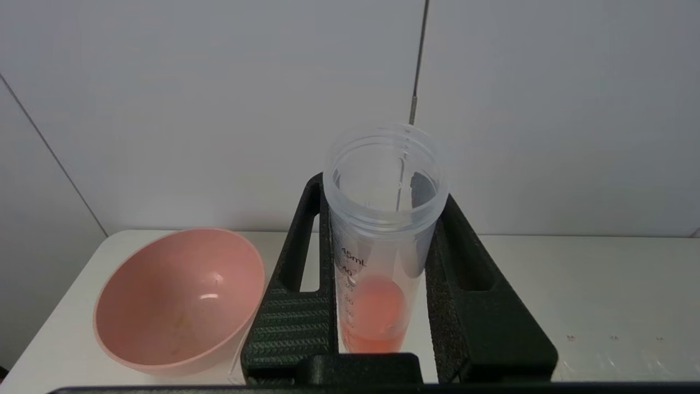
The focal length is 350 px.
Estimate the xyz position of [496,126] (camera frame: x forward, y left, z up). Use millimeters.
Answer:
(362, -155, 70)

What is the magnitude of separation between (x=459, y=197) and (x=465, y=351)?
380 mm

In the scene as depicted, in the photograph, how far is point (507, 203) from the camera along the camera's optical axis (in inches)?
16.99

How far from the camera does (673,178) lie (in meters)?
0.399

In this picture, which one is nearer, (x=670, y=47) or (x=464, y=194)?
(x=670, y=47)

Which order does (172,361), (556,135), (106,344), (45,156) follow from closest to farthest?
(106,344) → (172,361) → (556,135) → (45,156)

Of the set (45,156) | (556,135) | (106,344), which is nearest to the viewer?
(106,344)

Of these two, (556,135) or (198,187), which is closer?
(556,135)

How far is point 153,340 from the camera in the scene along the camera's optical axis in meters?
0.346

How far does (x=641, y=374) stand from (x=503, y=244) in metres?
0.180

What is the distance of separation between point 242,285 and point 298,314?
0.335 meters

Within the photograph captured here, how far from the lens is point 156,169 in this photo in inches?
16.26

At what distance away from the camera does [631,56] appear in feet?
1.024

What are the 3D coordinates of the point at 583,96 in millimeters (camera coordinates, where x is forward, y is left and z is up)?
(337, -228, 95)

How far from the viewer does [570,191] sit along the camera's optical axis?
0.416m

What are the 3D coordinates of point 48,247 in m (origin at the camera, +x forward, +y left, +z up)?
(0.514, 0.438, -0.077)

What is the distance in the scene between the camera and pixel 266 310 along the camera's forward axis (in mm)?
74

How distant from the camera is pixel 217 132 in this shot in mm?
377

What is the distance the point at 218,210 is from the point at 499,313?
16.95 inches

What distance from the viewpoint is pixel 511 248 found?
0.452 metres

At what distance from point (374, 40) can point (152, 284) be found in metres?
0.328

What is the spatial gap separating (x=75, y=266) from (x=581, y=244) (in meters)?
0.737
